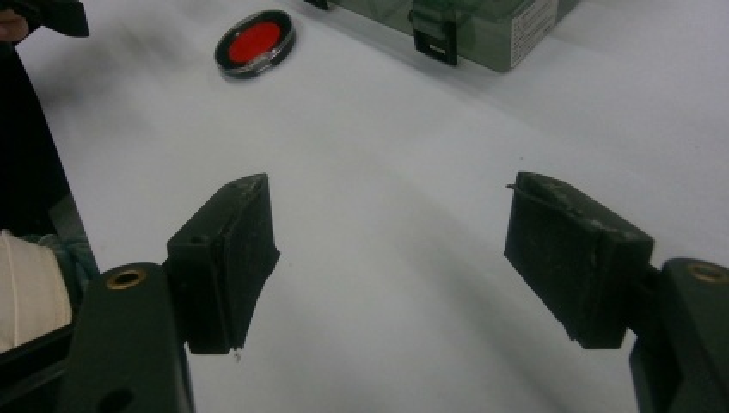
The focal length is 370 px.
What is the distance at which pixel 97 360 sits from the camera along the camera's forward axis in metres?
0.052

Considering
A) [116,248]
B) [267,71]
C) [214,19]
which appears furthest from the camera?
[214,19]

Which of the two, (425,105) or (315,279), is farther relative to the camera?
(425,105)

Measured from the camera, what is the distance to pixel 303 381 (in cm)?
14.2

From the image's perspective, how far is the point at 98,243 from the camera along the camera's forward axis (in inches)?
8.69

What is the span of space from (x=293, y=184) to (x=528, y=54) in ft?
0.449

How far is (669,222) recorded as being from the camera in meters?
0.130

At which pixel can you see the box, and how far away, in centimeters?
(480,26), 17.2 centimeters

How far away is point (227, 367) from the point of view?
0.154m

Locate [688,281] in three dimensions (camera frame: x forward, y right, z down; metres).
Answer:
(0.063, 0.056, 0.013)

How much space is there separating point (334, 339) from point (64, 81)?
0.383 metres

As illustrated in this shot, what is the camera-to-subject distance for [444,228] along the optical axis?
0.509 ft

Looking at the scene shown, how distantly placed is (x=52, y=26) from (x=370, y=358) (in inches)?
10.76

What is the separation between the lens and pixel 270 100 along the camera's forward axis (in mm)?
234

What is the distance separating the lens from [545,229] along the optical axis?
0.087 meters

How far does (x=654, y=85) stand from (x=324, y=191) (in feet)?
0.501

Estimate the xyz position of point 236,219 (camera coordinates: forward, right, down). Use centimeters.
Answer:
(7.8, -2.7, 0.2)

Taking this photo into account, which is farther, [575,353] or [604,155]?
[604,155]

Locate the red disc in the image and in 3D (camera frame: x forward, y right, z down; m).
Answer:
(255, 43), at (0.258, -0.075, -0.114)
